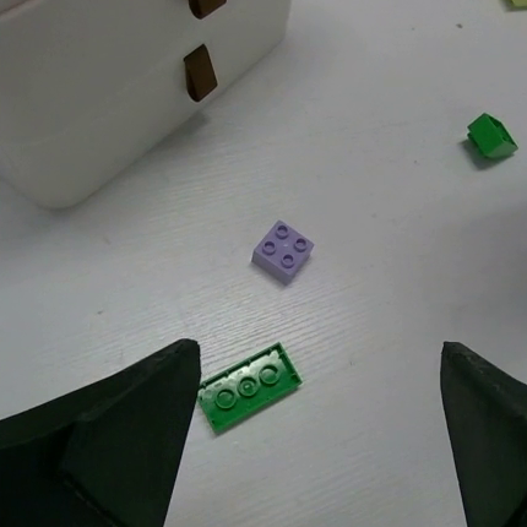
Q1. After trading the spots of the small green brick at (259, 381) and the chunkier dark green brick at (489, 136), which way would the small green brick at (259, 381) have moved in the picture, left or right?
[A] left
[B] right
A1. B

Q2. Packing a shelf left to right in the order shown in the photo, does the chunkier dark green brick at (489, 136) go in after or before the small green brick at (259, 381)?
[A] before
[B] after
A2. B

